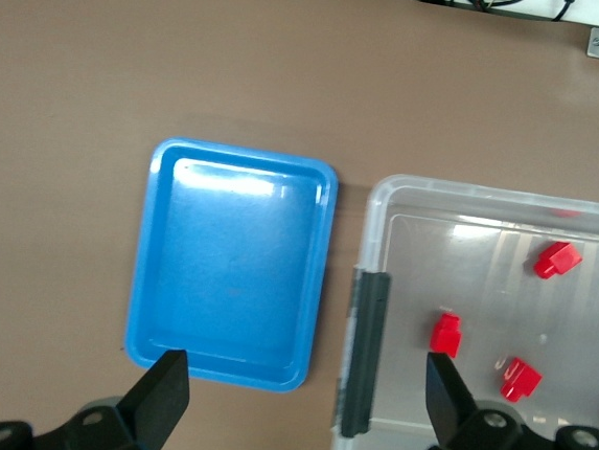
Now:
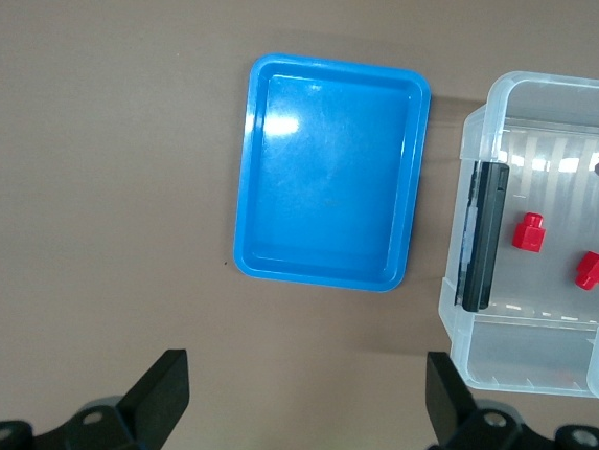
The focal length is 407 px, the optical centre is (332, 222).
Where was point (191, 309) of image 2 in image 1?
[80, 397]
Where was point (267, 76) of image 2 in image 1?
[172, 159]
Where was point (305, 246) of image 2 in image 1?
[205, 336]
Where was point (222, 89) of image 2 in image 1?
[128, 169]
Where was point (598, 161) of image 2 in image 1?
[525, 260]
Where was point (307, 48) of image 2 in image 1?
[217, 132]
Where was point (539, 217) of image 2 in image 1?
[456, 319]
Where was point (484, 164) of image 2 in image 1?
[363, 273]
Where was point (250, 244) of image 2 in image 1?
[146, 331]
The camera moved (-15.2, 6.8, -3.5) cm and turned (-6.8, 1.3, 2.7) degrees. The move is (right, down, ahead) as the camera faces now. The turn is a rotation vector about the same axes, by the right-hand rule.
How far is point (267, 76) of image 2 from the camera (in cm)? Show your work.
In image 1: (172, 159)
Lens distortion: small
With the camera's turn undone = (172, 159) rotated by (6.8, -1.3, -2.7) degrees = (153, 116)
Disparity in x = 153 - 267 = -114 px
Pixels from centre = 153 - 332 = -179 px
Depth = (focal length * move right - pixels from centre * move ahead) / disparity = (407 * (-15.2) - (-179) * (-3.5)) / (-114) = (-6186.4 - 626.5) / (-114) = -6812.9 / (-114) = 59.8 cm
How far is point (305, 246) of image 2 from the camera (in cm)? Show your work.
In image 1: (205, 336)
Lens distortion: small
With the camera's turn undone = (205, 336) rotated by (6.8, -1.3, -2.7) degrees = (203, 292)
Disparity in x = 203 - 305 = -102 px
Pixels from centre = 203 - 332 = -129 px
Depth = (focal length * move right - pixels from centre * move ahead) / disparity = (407 * (-15.2) - (-129) * (-3.5)) / (-102) = (-6186.4 - 451.5) / (-102) = -6637.9 / (-102) = 65.1 cm
